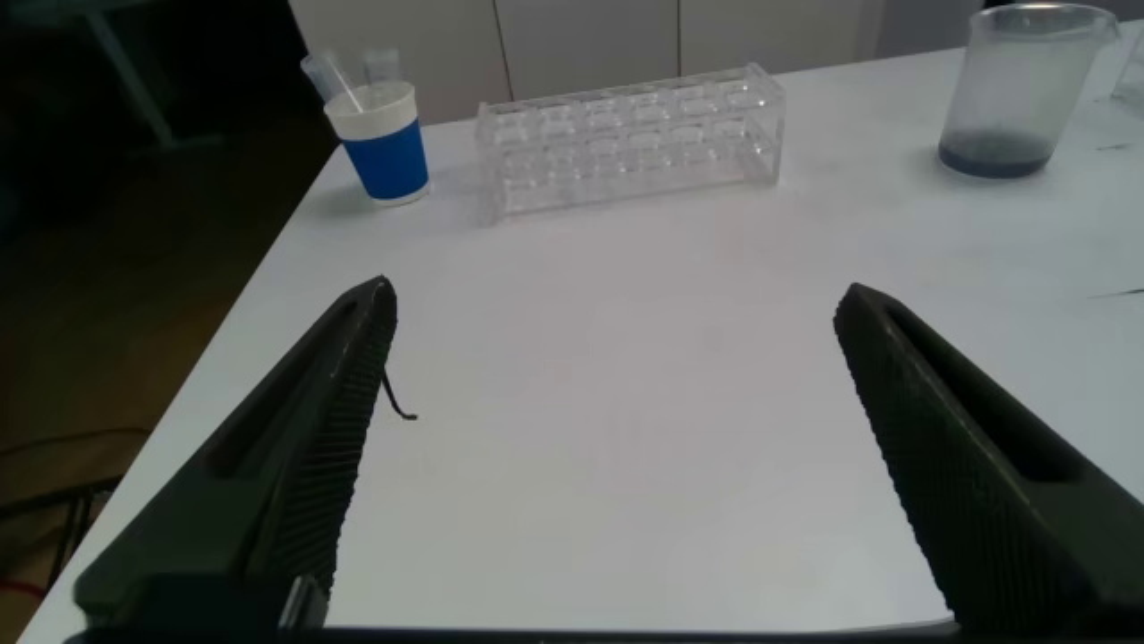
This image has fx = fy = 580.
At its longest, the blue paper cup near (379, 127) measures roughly 3.9 in.
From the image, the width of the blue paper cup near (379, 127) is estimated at 2.5 in.
